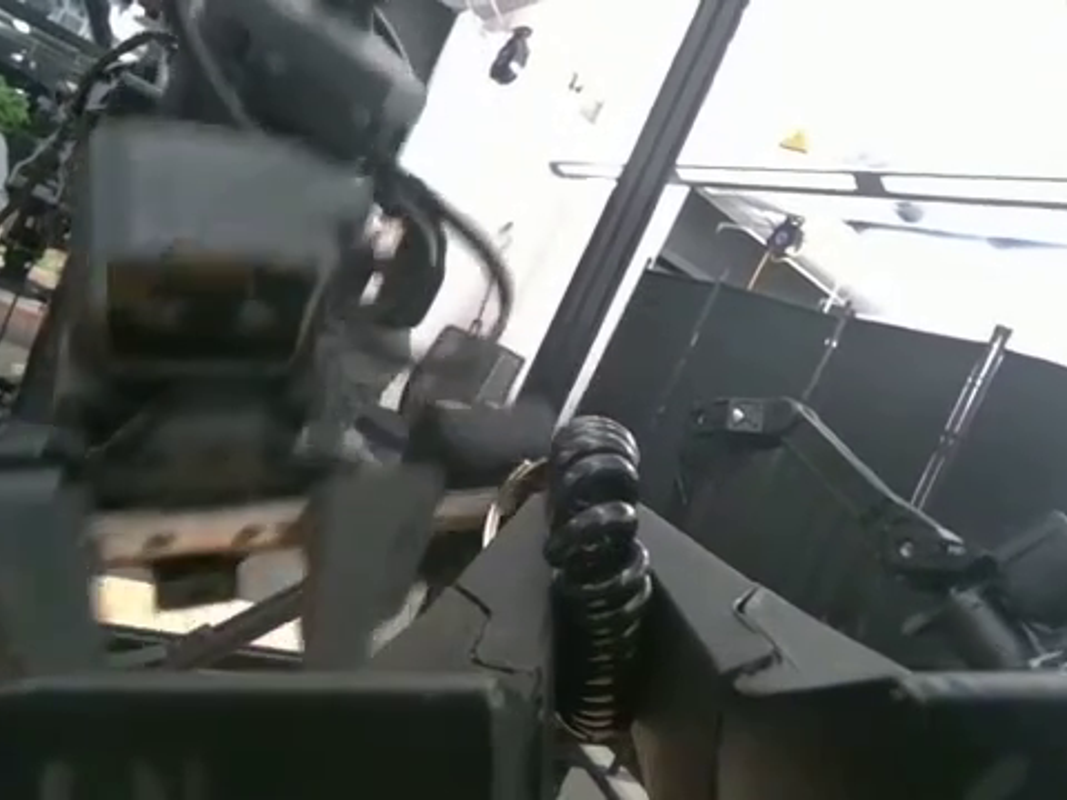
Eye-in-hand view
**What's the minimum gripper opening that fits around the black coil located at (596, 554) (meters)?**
0.011 meters.

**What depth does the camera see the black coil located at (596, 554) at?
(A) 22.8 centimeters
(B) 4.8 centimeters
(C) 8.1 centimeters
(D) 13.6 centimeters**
C

